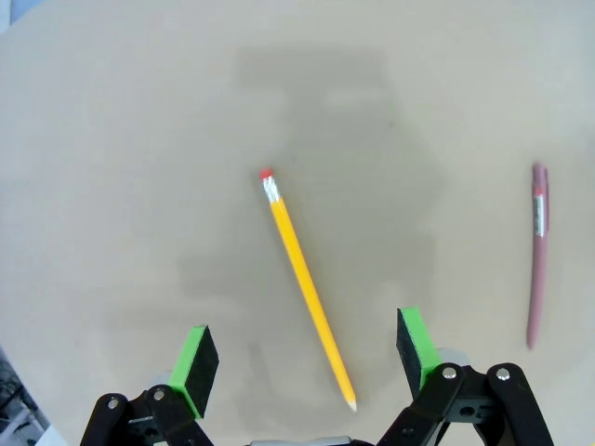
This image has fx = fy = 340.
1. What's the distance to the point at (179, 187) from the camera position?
Looks like 19.2 centimetres.
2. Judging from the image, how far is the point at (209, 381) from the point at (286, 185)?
Somewhere around 11.1 centimetres.
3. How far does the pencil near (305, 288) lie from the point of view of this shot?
I'd estimate 19.8 centimetres.
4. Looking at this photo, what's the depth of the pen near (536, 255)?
Roughly 19.0 centimetres from the viewpoint.
